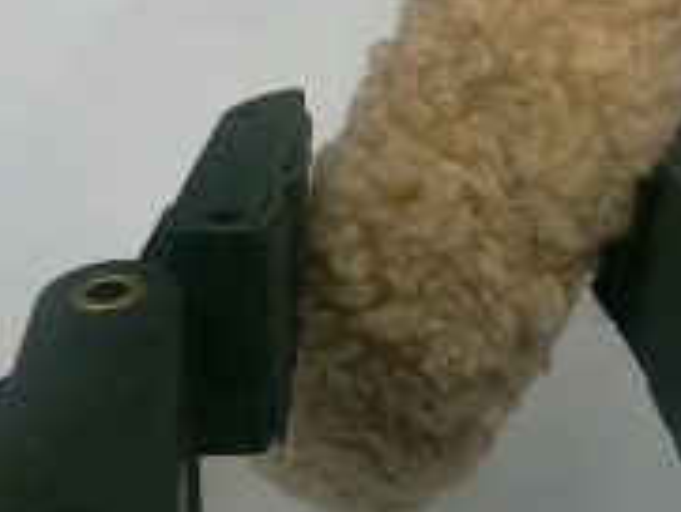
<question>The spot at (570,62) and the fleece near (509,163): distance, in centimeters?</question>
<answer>approx. 1.3 cm</answer>
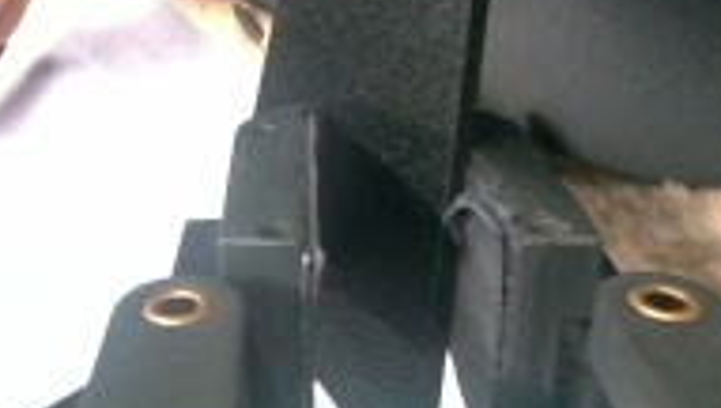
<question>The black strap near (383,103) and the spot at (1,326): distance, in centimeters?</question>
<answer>approx. 18.4 cm</answer>
